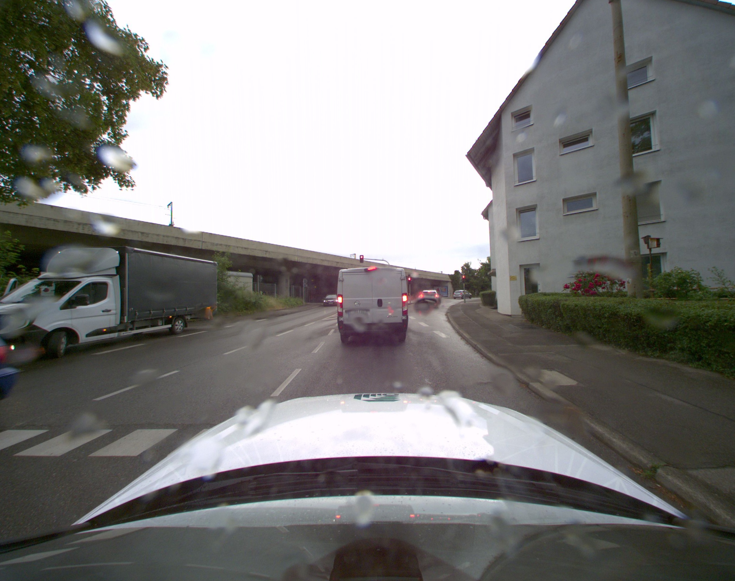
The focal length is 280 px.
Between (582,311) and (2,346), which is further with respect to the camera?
(582,311)

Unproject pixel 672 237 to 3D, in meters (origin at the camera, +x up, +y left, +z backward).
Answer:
(1.88, -11.03, -10.12)

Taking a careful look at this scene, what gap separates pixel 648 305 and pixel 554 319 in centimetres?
337

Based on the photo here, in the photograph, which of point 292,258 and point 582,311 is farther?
point 292,258

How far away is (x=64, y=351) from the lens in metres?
4.41

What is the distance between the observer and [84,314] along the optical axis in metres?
7.93

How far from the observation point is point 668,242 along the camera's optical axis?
10.2 meters

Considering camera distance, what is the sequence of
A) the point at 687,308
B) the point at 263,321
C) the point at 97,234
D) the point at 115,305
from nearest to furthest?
1. the point at 687,308
2. the point at 115,305
3. the point at 263,321
4. the point at 97,234

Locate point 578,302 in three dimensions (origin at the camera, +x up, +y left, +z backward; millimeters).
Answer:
(-349, -5237, -6993)

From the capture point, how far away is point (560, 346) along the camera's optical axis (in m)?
6.38

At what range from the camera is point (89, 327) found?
8.08 meters

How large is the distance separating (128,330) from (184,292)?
8.12ft

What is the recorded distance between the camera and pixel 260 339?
30.5 feet

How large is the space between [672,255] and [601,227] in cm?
237

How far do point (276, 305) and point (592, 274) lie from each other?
890 inches

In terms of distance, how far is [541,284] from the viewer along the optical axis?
41.9 feet

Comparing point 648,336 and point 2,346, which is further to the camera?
point 648,336

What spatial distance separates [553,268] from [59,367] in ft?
50.4

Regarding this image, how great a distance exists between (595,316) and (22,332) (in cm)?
1045

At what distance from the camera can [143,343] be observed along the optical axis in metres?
9.29

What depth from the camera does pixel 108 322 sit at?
859cm

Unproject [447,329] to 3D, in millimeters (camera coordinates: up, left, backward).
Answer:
(-1554, -2903, -10610)

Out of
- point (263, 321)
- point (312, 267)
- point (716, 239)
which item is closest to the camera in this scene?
point (716, 239)
